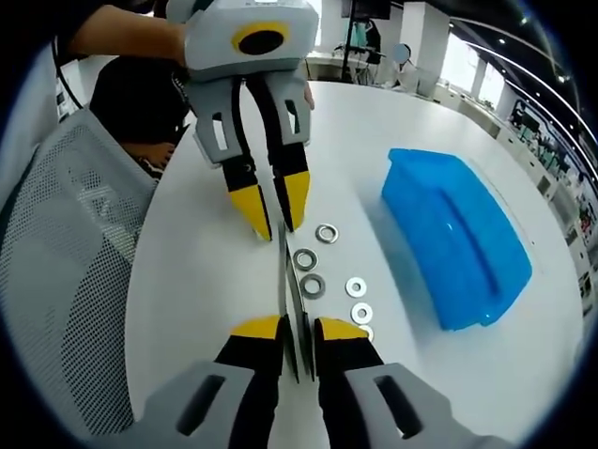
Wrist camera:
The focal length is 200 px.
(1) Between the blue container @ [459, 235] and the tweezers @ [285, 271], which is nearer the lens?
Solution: the tweezers
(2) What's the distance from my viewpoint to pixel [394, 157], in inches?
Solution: 6.2in
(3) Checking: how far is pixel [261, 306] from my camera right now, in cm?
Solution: 12.7cm
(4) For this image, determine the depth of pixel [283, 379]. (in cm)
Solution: 9.7cm
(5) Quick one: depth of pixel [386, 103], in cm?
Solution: 43.6cm
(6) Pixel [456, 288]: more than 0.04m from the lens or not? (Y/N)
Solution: Y
